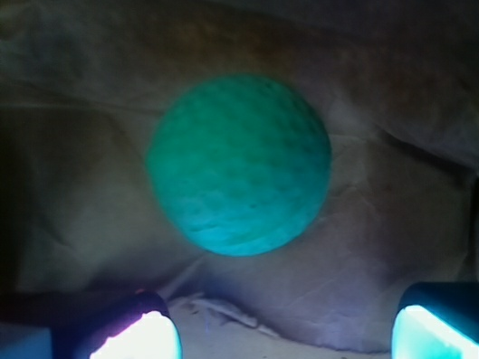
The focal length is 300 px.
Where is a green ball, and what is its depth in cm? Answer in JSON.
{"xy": [240, 153], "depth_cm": 5.4}
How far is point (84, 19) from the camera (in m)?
0.07
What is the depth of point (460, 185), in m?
0.09
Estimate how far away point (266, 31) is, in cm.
7.1
